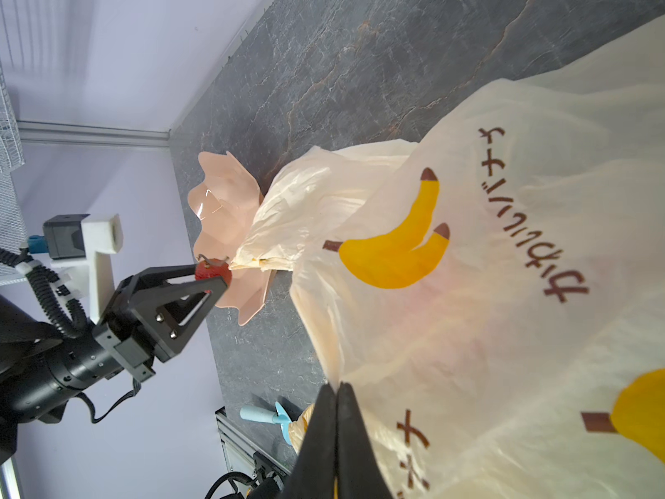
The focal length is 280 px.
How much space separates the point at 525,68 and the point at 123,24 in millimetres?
519

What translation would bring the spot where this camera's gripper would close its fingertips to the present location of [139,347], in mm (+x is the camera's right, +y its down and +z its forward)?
(-174, 34, 160)

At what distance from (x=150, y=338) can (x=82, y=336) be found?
5.8cm

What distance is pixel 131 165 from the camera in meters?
0.702

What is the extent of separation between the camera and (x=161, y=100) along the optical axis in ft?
1.942

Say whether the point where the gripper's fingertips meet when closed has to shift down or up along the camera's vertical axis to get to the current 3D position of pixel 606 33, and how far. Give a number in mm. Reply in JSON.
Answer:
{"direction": "up", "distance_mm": 169}

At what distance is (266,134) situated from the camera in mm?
415

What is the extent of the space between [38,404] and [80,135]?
601 millimetres

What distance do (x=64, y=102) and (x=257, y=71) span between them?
428 millimetres

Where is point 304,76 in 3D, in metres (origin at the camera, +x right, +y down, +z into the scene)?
(-0.034, -0.201, 0.341)

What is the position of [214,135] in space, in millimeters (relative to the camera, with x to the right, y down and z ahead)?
(-224, -204, 529)

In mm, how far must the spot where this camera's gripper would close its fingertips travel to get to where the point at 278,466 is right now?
628

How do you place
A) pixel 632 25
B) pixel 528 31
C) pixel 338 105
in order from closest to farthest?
pixel 632 25 < pixel 528 31 < pixel 338 105

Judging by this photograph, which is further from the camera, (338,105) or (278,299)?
(278,299)

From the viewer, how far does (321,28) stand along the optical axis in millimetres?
309

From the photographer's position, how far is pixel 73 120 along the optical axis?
1.953 ft

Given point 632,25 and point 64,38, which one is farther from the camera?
point 64,38

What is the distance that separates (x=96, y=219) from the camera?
0.789 ft

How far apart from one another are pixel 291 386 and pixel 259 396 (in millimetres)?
138

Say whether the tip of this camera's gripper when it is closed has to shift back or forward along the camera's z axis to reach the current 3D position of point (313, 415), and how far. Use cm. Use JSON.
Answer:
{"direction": "back", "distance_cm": 1.8}

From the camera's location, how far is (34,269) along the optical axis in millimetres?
237

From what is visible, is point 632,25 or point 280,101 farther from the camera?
point 280,101

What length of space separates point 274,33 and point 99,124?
523 millimetres

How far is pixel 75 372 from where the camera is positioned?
25.7cm

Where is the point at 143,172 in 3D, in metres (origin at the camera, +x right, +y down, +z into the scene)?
(-0.488, -0.187, 0.720)

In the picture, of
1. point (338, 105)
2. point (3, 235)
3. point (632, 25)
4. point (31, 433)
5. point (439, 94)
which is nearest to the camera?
point (632, 25)

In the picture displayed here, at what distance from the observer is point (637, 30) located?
15.0 cm
